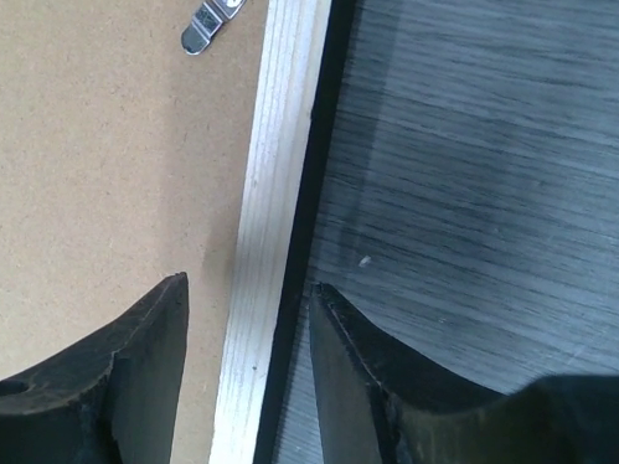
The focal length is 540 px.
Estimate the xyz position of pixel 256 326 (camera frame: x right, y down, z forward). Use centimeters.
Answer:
(-1.7, 2.9, 16.4)

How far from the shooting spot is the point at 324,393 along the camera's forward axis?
11.2 centimetres

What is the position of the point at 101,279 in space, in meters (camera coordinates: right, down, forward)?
(-0.076, 0.017, 0.189)

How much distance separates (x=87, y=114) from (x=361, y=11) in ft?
0.31

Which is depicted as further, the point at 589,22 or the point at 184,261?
the point at 184,261

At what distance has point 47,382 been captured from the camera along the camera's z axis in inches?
2.89

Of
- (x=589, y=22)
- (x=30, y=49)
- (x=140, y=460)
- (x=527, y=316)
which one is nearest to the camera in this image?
(x=140, y=460)

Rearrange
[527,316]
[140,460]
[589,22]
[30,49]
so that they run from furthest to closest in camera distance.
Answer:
[30,49] > [527,316] > [589,22] > [140,460]

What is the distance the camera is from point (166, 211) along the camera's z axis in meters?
0.17

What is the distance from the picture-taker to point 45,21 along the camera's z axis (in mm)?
167

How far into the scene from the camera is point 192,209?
0.554 feet

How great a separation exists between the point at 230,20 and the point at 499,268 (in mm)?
99

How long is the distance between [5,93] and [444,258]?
0.519ft

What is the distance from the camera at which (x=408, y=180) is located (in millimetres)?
146

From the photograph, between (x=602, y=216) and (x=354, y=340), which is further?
(x=602, y=216)

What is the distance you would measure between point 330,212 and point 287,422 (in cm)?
7.6

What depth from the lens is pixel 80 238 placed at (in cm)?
18.8

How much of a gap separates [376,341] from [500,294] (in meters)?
0.06

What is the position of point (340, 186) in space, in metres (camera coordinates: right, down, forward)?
(0.008, -0.013, 0.153)

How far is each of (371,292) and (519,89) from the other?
6.6 centimetres

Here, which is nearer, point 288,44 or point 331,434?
point 331,434

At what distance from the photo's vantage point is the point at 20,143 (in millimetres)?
184

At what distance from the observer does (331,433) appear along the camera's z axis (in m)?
0.10
